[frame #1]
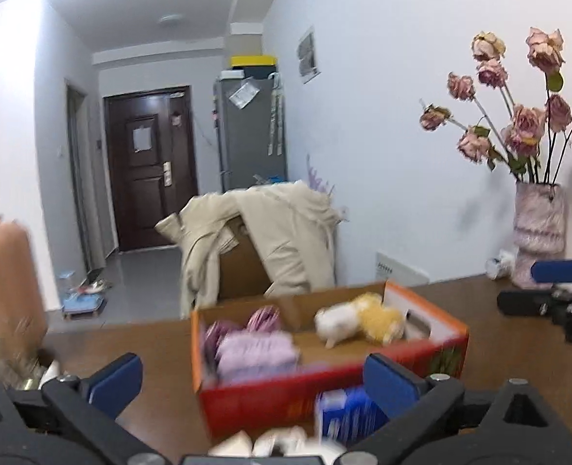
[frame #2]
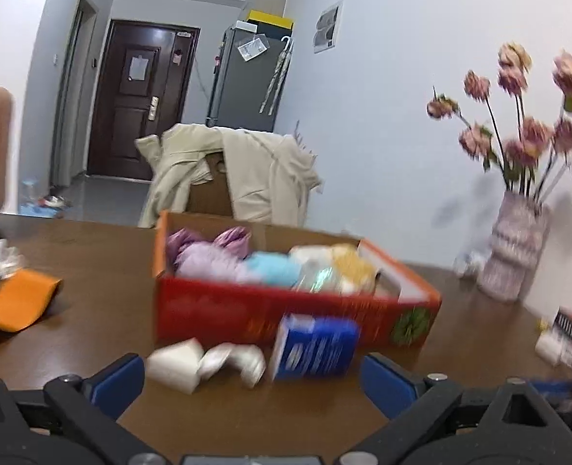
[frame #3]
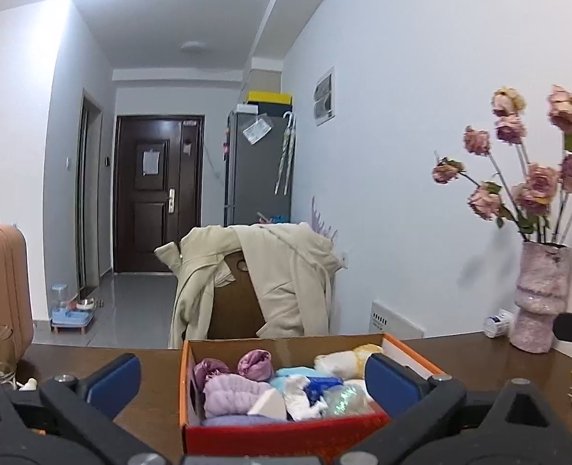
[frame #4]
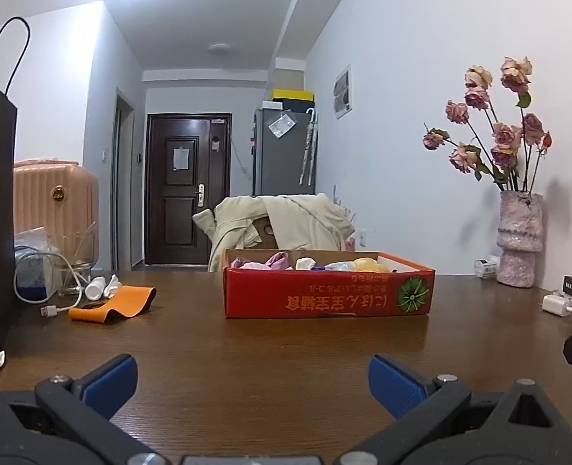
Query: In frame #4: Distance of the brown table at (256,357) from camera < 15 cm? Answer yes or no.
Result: No
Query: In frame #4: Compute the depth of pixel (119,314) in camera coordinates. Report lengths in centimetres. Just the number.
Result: 45.9
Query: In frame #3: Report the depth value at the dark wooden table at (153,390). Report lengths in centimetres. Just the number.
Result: 46.2
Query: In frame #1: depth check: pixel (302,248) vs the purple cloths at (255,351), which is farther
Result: pixel (302,248)
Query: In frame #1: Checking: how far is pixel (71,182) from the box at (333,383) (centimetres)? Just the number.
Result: 344.4
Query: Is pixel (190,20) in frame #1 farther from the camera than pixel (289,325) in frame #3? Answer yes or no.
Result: Yes
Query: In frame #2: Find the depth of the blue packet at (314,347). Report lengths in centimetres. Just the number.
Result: 30.9
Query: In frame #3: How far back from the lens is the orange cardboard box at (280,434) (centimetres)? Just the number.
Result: 30.5
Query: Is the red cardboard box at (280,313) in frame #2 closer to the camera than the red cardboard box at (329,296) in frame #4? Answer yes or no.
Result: Yes
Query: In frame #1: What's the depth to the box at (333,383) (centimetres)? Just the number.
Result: 35.4
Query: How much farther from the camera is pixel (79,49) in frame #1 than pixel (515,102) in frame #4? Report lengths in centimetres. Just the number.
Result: 229.7
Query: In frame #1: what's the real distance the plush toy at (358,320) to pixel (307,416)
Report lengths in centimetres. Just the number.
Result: 21.2
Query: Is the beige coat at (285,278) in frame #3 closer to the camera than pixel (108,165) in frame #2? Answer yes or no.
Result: Yes
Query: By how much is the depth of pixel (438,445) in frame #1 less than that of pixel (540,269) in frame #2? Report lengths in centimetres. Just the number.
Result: 65.7
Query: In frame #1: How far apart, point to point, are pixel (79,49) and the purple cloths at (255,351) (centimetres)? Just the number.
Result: 413.6
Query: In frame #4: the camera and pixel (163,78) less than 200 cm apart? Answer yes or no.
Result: No
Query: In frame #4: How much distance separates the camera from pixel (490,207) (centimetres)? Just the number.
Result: 104.0
